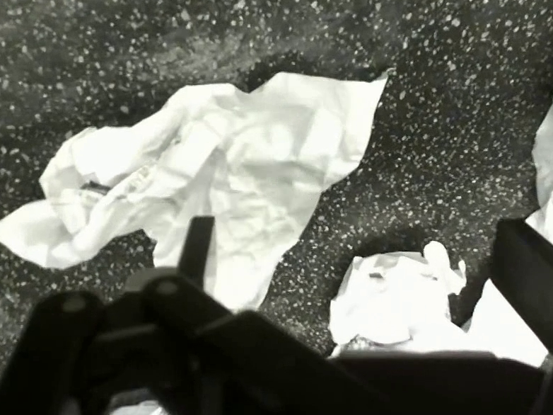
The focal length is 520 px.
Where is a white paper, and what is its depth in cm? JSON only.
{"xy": [392, 304], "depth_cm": 28.4}
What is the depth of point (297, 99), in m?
0.21
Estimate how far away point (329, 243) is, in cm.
29.1
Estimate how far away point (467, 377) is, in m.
0.09
